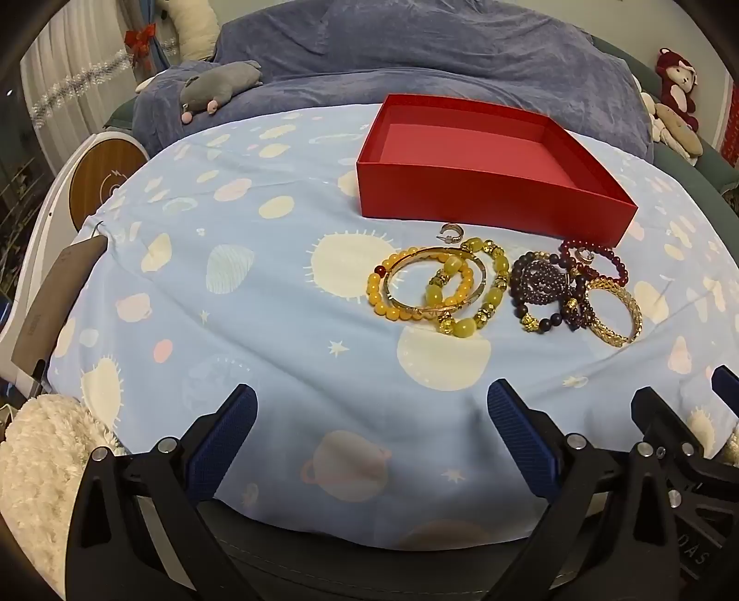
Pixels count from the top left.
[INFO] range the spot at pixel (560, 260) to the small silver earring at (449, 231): 88 millimeters
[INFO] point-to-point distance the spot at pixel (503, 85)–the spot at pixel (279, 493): 1303 millimeters
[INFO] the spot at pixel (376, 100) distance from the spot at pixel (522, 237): 811 millimeters
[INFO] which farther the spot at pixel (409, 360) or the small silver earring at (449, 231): The small silver earring at (449, 231)
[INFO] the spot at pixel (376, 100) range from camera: 746 millimeters
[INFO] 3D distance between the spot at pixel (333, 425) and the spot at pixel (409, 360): 51 millimeters
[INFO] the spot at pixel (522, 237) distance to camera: 199 millimeters
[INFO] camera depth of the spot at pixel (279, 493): 105 millimeters
